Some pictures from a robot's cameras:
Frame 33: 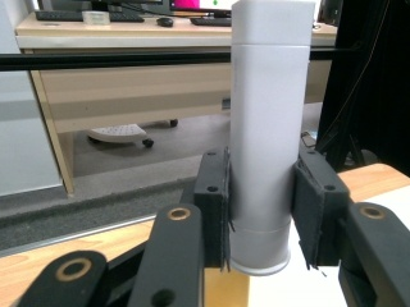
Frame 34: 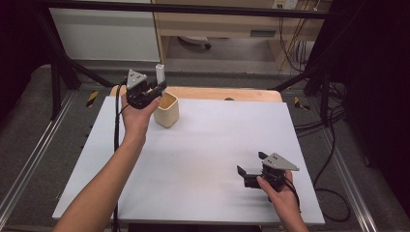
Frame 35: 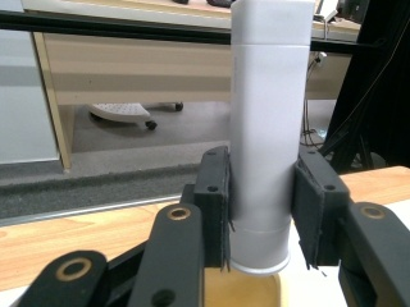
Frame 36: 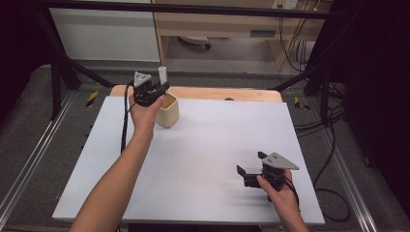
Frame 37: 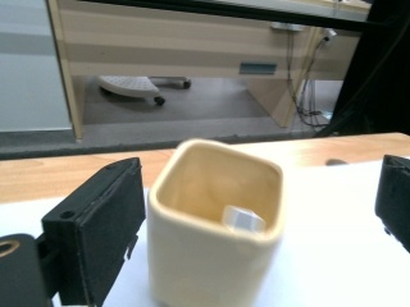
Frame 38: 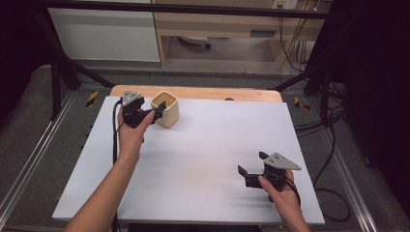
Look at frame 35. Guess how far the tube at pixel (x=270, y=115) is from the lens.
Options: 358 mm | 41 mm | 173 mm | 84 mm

84 mm

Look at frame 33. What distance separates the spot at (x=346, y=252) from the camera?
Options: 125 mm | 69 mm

69 mm

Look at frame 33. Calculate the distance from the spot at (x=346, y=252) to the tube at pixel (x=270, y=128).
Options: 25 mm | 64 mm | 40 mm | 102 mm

40 mm

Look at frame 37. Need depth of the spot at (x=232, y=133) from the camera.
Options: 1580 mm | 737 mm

1580 mm

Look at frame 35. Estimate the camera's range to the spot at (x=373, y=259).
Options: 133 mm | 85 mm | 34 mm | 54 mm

54 mm

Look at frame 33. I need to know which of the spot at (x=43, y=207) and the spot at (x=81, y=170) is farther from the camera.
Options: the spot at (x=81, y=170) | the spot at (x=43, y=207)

the spot at (x=81, y=170)

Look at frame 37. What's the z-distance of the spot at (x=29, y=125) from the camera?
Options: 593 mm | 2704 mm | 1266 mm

1266 mm

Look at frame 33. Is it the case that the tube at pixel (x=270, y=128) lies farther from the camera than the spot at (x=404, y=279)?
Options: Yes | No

Yes

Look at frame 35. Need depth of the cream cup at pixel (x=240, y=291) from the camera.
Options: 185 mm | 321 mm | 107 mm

185 mm

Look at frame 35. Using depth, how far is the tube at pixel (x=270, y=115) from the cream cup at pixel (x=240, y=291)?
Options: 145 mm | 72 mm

145 mm

